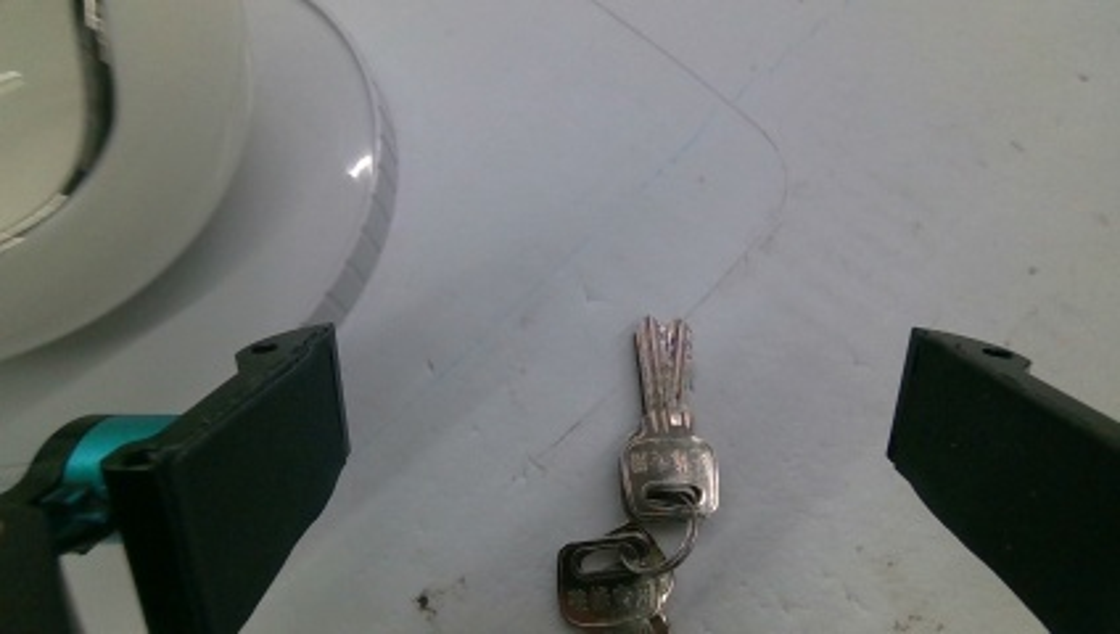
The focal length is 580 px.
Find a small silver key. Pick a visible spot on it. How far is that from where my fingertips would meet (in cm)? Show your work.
Where the fingertips would meet: pixel (609, 355), depth ~ 11.4 cm
Small silver key: pixel (669, 474), depth ~ 14.1 cm
Ahead = object depth - fingertip depth = 14.1 - 11.4 = 2.7 cm
Right of the fingertips ~ 1.7 cm
Down from the fingertips ~ 3.1 cm
Total distance = sqrt(ahead**2 + right**2 + down**2) = sqrt(2.7**2 + 1.7**2 + 3.1**2) = 4.4 cm
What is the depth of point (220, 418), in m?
0.063
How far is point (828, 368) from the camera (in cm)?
15.9
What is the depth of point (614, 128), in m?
0.186
